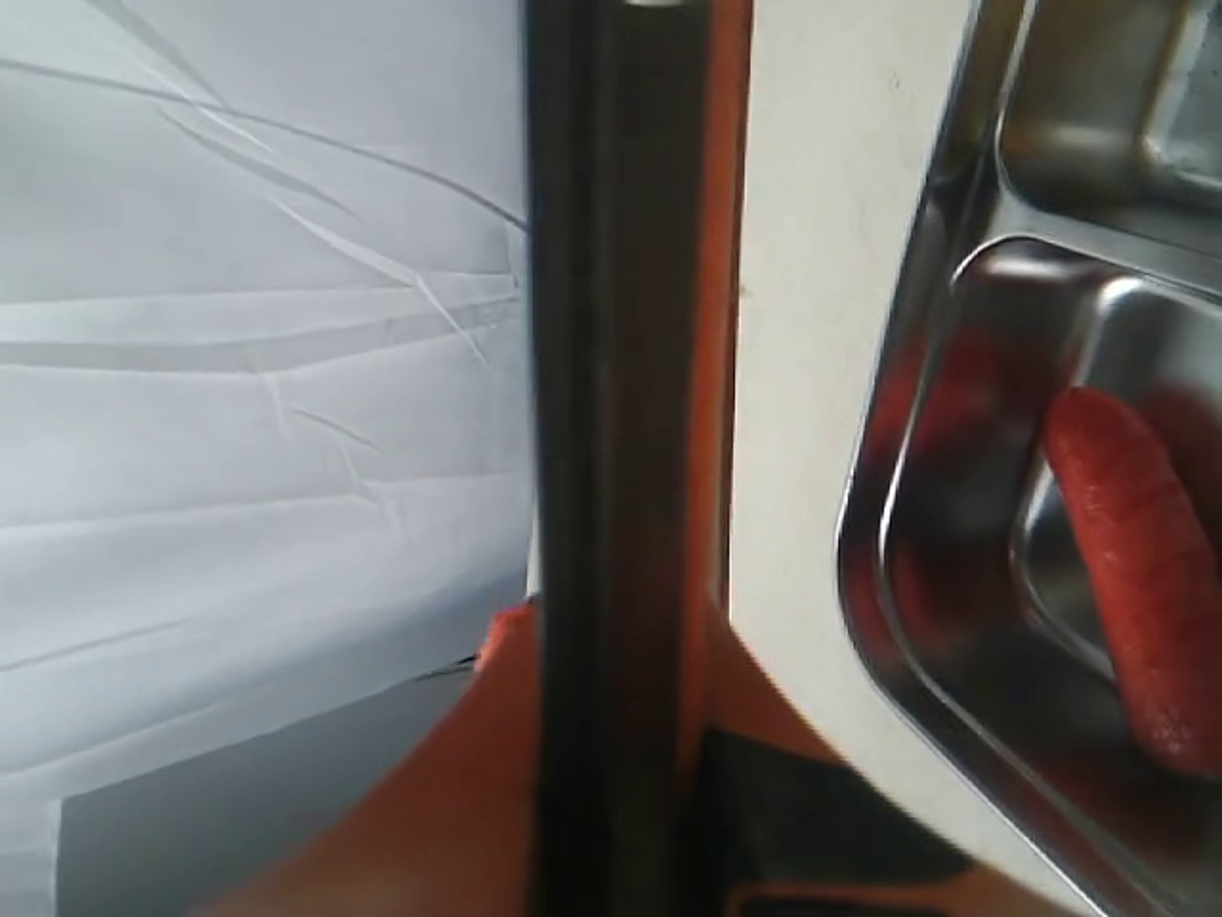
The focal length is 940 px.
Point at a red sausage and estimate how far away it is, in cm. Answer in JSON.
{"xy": [1142, 543], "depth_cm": 23.3}
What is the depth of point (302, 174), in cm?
61.1
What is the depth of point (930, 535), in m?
0.283
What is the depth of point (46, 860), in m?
0.714
